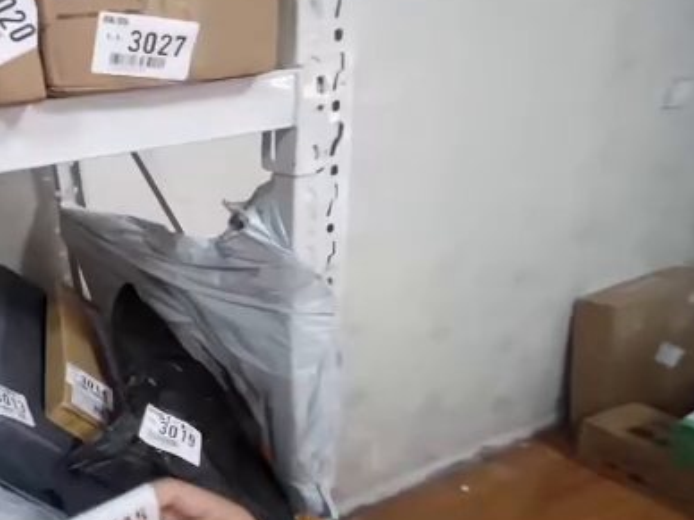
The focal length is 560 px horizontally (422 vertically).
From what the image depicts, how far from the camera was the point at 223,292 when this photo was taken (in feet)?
1.752

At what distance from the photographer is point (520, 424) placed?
2.585m

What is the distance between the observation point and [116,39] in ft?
0.862

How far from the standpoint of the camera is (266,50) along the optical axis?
33.5 centimetres

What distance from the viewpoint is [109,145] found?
311 mm

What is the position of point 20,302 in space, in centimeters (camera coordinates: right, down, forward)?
(-34.5, 7.7, 58.6)

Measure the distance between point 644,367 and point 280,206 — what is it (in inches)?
102.76

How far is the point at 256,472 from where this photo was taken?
2.022 feet

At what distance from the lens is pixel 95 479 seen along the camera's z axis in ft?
1.384

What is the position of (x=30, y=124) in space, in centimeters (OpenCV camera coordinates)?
(-15.3, -9.5, 26.3)

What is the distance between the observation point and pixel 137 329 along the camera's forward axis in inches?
23.63

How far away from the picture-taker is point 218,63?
31.6 cm

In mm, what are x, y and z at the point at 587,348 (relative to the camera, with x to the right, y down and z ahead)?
(677, 356, 2456)
